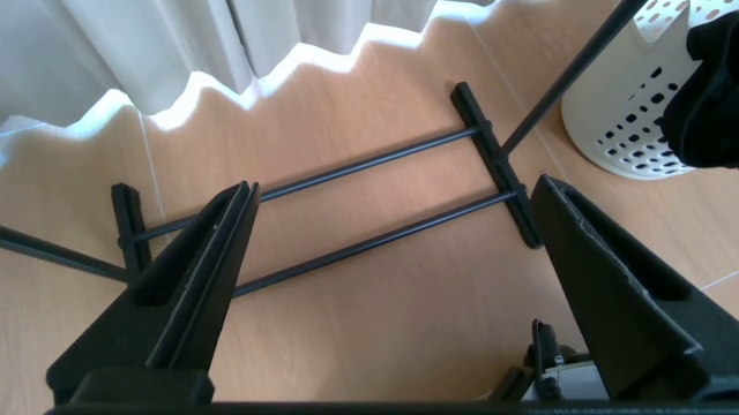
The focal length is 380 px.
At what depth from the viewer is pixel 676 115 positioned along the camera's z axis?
535 millimetres

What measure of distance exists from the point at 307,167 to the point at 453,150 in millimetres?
324

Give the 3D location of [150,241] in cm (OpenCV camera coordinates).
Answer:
(-42.1, 6.9, 73.6)

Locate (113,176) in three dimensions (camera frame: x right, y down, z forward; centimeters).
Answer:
(-52.7, -6.1, 78.4)

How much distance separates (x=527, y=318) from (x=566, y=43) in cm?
72.4

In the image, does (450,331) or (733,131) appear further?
(450,331)

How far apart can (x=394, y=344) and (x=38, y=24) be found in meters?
0.80

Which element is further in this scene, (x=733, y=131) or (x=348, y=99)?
(x=348, y=99)

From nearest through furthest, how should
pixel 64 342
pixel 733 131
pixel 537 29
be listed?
pixel 733 131 → pixel 64 342 → pixel 537 29

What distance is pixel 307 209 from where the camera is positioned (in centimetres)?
77.9

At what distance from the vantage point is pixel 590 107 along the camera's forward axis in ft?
2.52

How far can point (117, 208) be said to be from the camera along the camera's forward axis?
0.73 meters

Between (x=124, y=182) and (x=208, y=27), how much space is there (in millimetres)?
367

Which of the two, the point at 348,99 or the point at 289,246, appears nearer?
the point at 289,246

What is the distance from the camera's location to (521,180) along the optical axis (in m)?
0.83

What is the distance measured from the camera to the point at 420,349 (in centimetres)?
69.6

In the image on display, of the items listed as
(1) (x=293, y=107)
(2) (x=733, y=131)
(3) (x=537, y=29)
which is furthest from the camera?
(3) (x=537, y=29)

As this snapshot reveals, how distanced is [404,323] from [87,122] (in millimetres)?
799

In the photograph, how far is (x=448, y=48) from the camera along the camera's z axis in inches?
37.39

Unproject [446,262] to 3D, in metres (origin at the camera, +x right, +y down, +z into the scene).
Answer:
(0.161, 0.112, 0.756)

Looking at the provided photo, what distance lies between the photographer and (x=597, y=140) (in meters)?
0.79

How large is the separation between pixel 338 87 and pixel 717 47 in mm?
665

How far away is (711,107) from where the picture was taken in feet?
1.72
